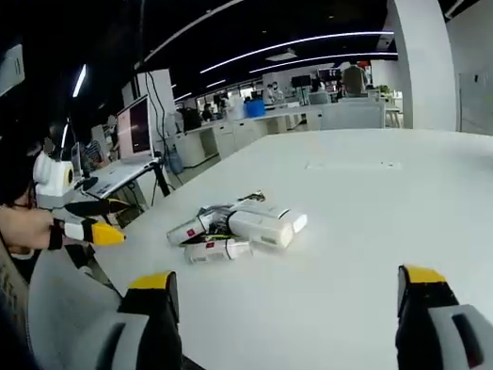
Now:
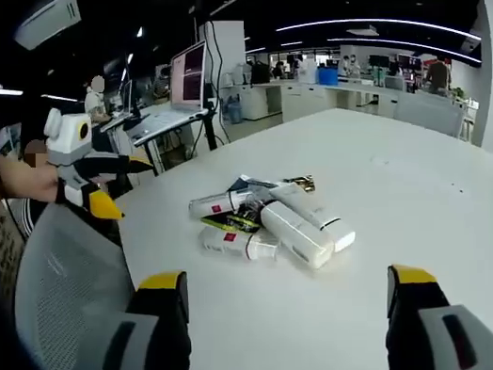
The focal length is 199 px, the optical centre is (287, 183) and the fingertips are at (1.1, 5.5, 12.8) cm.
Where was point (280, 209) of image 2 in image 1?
[242, 215]
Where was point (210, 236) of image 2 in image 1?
[193, 250]
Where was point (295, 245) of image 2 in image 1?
[263, 235]
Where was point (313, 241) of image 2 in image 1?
[276, 228]
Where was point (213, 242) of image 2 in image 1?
[197, 254]
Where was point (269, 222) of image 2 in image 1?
[237, 228]
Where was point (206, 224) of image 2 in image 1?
[186, 246]
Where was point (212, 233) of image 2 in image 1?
[194, 247]
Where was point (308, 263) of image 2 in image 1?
[276, 245]
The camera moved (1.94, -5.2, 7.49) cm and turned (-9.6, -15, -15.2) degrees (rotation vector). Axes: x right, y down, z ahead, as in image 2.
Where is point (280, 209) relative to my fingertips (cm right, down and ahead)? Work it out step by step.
In image 1: (242, 215)
Lens distortion: small
With the camera's turn undone = (242, 215) rotated by (9.6, 15, 15.2) degrees = (292, 176)
Disparity in y = 176 - 209 = -33 px
Pixels from centre = 176 - 183 = -7 px
Depth = (focal length × move down - pixels from centre × move ahead) / disparity = (199 × (-5.2) - (-7) × 7.49) / (-33) = (-1034.8 - (-52.43)) / (-33) = -982.37 / (-33) = 29.8 cm
Right of the camera = (x - centre x) × depth / focal length = (280 - 287) × 29.8 / 199 = -1.0 cm
Down from the camera = (y - centre y) × depth / focal length = (209 - 183) × 29.8 / 199 = 3.9 cm
From the fingertips = (right, down, depth) - fingertips = (-1.0, 3.9, 29.8) - (1.1, 5.5, 12.8) = (-2.1, -1.6, 17.0) cm
Would closing now pinch that exact spot? no
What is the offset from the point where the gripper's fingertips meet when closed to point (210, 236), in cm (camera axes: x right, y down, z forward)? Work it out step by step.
In image 1: (193, 250)
Lens distortion: large, but it mostly cancels out here
With the camera's turn undone = (193, 250) rotated by (9.6, 15, 15.2) degrees = (244, 194)
Disparity in y = 194 - 236 = -42 px
Pixels from centre = 194 - 183 = 11 px
Depth = (focal length × move down - pixels from centre × move ahead) / disparity = (199 × (-5.2) - 11 × 7.49) / (-42) = (-1034.8 - 82.39) / (-42) = -1117.19 / (-42) = 26.6 cm
Right of the camera ≈ -11.3 cm
Down from the camera ≈ 7.7 cm
From the fingertips = (right, down, depth) - fingertips = (-11.3, 7.7, 26.6) - (1.1, 5.5, 12.8) = (-12.4, 2.2, 13.8) cm
Would closing now pinch that exact spot? no
